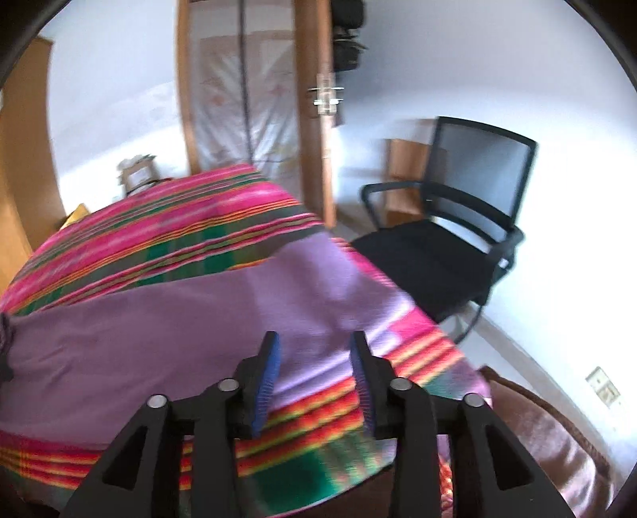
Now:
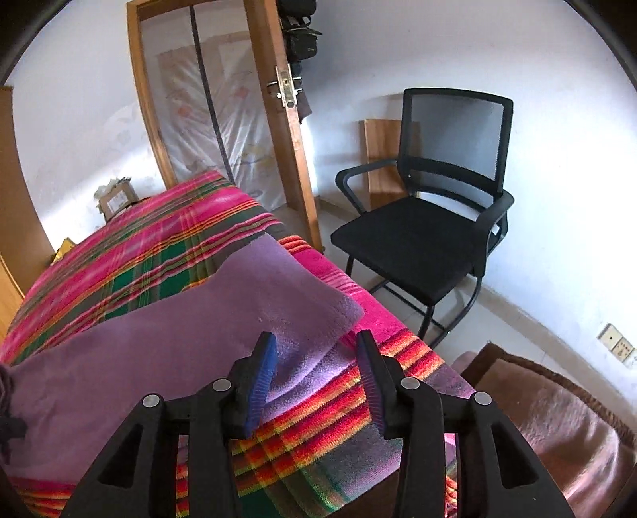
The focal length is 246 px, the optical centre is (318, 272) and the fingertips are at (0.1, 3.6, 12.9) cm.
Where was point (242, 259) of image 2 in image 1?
[297, 250]
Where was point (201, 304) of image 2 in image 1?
[249, 285]
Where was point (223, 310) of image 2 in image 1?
[272, 294]
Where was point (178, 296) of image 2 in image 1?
[225, 274]
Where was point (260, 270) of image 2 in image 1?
[315, 262]
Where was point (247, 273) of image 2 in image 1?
[301, 263]
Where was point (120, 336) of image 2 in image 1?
[160, 303]
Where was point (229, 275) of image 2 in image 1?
[282, 263]
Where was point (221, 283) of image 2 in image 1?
[273, 268]
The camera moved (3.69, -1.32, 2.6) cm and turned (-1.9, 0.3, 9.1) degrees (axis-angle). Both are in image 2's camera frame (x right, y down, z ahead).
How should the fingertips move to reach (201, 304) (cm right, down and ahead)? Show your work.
Same point in image 1: (249, 285)
Lens distortion: too large to triangulate
Depth by eye ≈ 16.2 cm
Right of the camera ≈ -8.4 cm
Down from the camera ≈ 2.3 cm
From the fingertips = (right, down, depth) - fingertips = (-8.4, 2.3, 16.2) - (0.1, 3.6, 12.9) = (-8.5, -1.3, 3.3) cm
Would closing now pinch that exact spot? no
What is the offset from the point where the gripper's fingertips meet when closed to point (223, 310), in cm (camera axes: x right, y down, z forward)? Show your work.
Same point in image 1: (272, 294)
Lens distortion: too large to triangulate
Depth by eye ≈ 15.3 cm
Right of the camera ≈ -6.2 cm
Down from the camera ≈ 2.5 cm
From the fingertips = (right, down, depth) - fingertips = (-6.2, 2.5, 15.3) - (0.1, 3.6, 12.9) = (-6.3, -1.1, 2.4) cm
Would closing now pinch that exact spot? no
